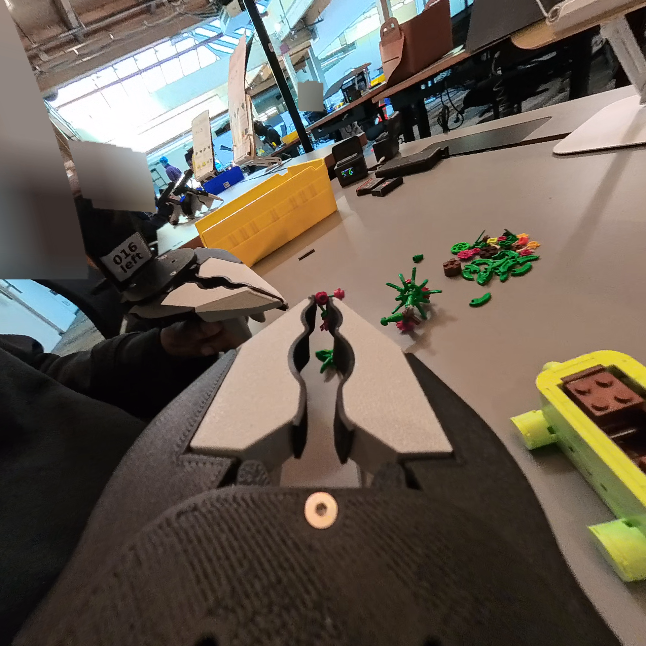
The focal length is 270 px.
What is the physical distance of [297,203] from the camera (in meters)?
0.54

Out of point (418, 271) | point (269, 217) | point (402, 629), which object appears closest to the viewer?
point (402, 629)

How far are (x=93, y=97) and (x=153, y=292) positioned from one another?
7099mm

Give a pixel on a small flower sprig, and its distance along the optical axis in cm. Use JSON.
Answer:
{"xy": [321, 297], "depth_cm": 14.0}

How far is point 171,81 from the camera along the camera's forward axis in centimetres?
499.7

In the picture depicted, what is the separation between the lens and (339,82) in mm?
2365

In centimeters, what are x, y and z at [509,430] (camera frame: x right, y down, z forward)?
(10.3, 5.9, 15.0)

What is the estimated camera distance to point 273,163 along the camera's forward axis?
1393 mm

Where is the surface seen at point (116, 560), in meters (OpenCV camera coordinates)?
(-0.034, 0.039, 0.045)

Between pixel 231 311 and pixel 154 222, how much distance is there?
181.9cm

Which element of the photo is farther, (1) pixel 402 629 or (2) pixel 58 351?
(2) pixel 58 351

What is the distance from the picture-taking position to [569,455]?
0.415 feet

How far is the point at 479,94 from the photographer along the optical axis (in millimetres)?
1739

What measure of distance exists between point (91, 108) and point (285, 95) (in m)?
5.67

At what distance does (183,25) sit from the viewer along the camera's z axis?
4.76 metres

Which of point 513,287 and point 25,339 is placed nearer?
point 513,287

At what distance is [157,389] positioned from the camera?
301mm

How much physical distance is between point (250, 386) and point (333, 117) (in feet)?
9.73
